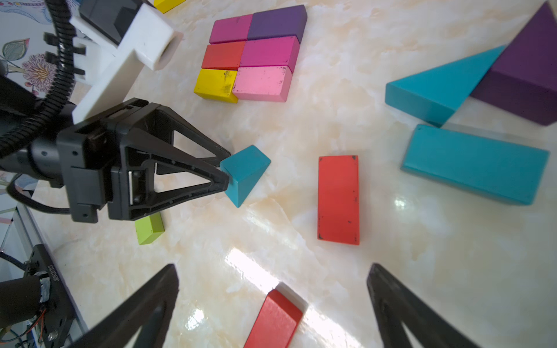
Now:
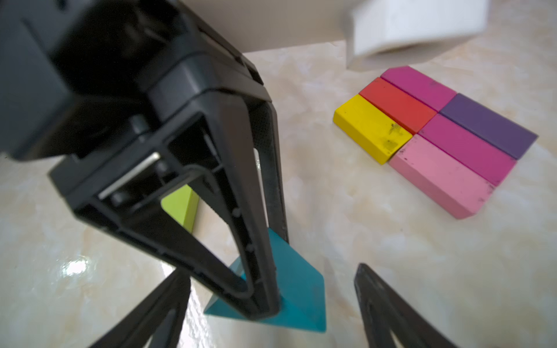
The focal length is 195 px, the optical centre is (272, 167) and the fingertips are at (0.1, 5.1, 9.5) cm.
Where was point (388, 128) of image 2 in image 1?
[223, 78]
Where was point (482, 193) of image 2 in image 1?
[280, 77]
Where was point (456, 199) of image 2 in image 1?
[269, 93]
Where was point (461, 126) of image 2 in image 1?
[261, 38]
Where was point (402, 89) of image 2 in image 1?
[222, 41]
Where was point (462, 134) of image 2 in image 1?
[262, 44]
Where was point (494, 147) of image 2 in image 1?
[281, 37]
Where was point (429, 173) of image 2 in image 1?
[252, 89]
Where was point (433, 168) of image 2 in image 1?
[252, 83]
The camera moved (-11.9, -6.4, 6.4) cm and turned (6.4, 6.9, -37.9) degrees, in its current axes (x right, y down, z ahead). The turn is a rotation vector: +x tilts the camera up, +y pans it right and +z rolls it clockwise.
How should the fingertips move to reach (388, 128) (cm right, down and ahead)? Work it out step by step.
In image 1: (223, 78)
Lens distortion: small
Corrected for the turn = (223, 78) rotated by (-6.4, -6.9, 37.9) degrees = (259, 82)
Shift in x = 259 - 388 = -129 px
Pixels from centre = 259 - 272 = -13 px
Depth = (focal length · move right - pixels from centre · move ahead) / shift = (195 · (-11.9) - (-13) · 6.4) / (-129) = (-2320.5 - (-83.2)) / (-129) = -2237.3 / (-129) = 17.3 cm
Right of the camera ≈ 10.3 cm
Down from the camera ≈ -3.2 cm
From the fingertips = (right, down, depth) - fingertips = (10.3, -3.2, 17.3) - (0.1, 5.1, 9.5) = (10.2, -8.3, 7.8) cm
Between the fingers? no
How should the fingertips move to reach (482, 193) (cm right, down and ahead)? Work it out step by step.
In image 1: (280, 77)
Lens distortion: small
Corrected for the turn = (280, 77) rotated by (-6.4, -6.9, 37.9) degrees = (302, 117)
Shift in x = 302 - 482 = -180 px
Pixels from centre = 302 - 272 = 30 px
Depth = (focal length · move right - pixels from centre · move ahead) / shift = (195 · (-11.9) - 30 · 6.4) / (-180) = (-2320.5 - 192) / (-180) = -2512.5 / (-180) = 14.0 cm
Right of the camera = (x - centre x) · depth / focal length = (482 - 272) · 14.0 / 195 = 15.1 cm
Down from the camera = (y - centre y) · depth / focal length = (193 - 167) · 14.0 / 195 = 1.9 cm
From the fingertips = (right, down, depth) - fingertips = (15.1, 1.9, 14.0) - (0.1, 5.1, 9.5) = (15.0, -3.2, 4.5) cm
Between the fingers? no
